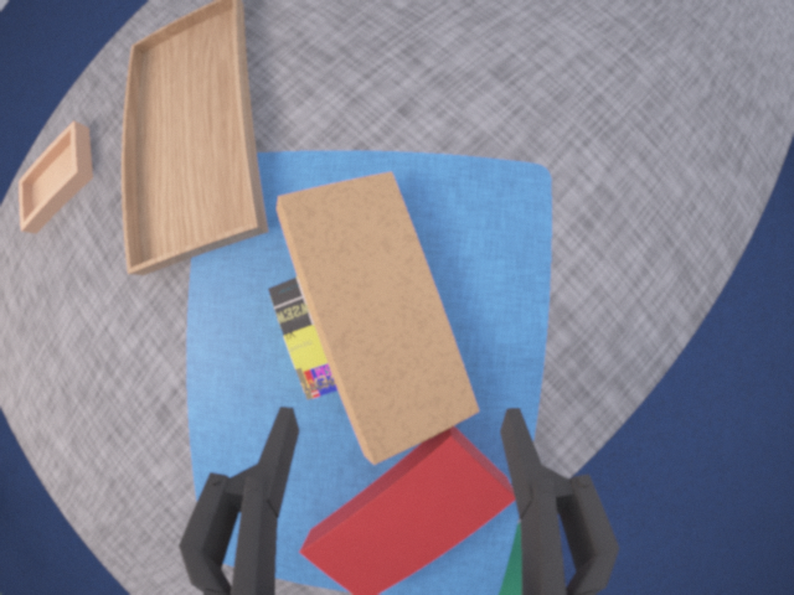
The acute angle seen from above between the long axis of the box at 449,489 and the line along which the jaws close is 44 deg.
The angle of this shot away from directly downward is 3 deg.
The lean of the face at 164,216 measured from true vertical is 90 deg.
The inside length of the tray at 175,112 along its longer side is 9.4 inches.
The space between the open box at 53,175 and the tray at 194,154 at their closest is 2.5 inches.
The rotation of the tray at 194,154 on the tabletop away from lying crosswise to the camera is 77 deg.
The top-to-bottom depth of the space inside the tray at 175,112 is 0.7 inches.
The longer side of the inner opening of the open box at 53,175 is 4.0 inches.
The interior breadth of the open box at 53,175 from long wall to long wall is 2.1 inches.
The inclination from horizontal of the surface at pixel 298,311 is 0 deg.
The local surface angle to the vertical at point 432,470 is 90 deg.
